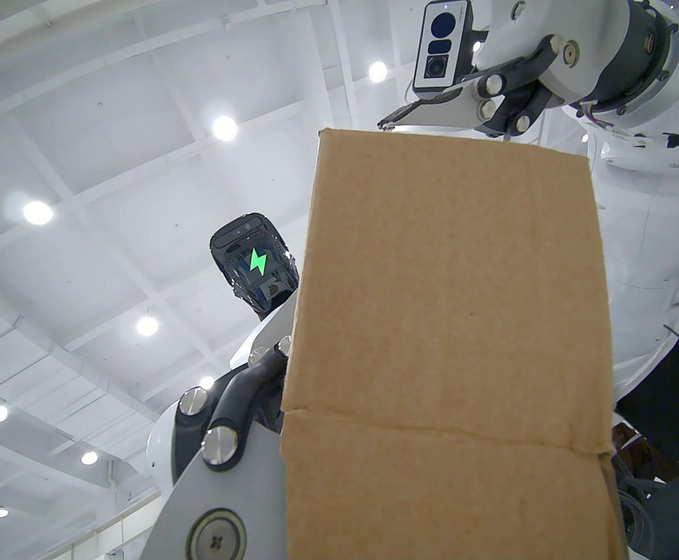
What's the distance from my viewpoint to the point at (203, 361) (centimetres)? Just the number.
386.9
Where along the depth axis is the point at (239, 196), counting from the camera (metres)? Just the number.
2.990
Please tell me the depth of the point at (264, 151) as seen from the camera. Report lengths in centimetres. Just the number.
287.9
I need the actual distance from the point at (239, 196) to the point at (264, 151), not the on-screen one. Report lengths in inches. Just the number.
23.1
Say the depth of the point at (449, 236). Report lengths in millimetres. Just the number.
69
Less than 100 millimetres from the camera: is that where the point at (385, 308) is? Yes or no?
Yes.
